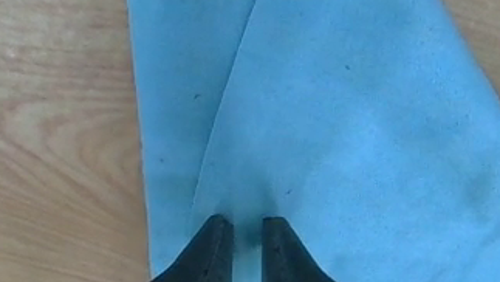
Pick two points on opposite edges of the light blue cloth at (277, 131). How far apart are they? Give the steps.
Real span ≈ 7.5 cm
Endpoints: (147, 211), (452, 27)
Span in the image = √((452 - 147)² + (211 - 27)²) = 356 px
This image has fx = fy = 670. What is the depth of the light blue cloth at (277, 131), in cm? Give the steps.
Depth = focal length · real span / span in the image = 670 · 7.5 / 356 = 14.1 cm
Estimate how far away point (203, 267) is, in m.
0.11
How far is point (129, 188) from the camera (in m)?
0.15
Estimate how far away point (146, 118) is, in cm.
13.9
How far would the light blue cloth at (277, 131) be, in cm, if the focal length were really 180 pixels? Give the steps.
Depth = focal length · real span / span in the image = 180 · 7.5 / 356 = 3.8 cm
